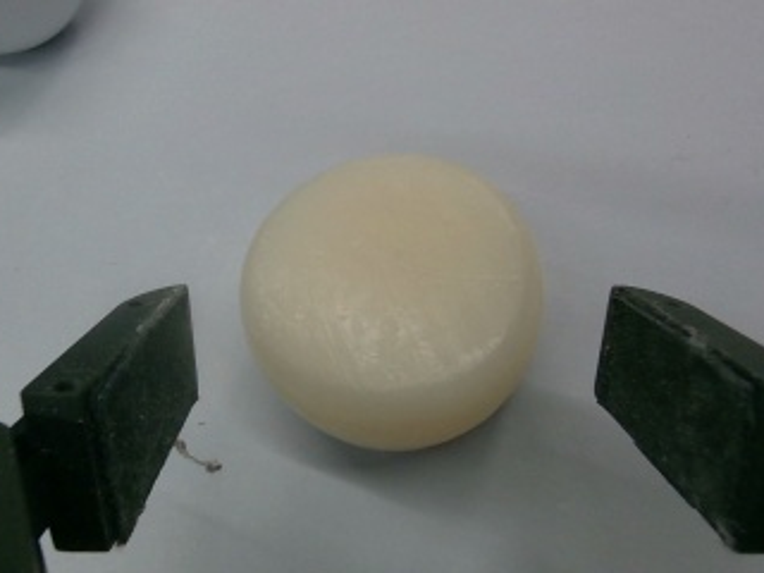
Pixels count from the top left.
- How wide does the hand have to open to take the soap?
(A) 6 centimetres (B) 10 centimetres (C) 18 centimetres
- (A)
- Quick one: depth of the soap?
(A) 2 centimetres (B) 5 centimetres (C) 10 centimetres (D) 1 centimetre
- (C)
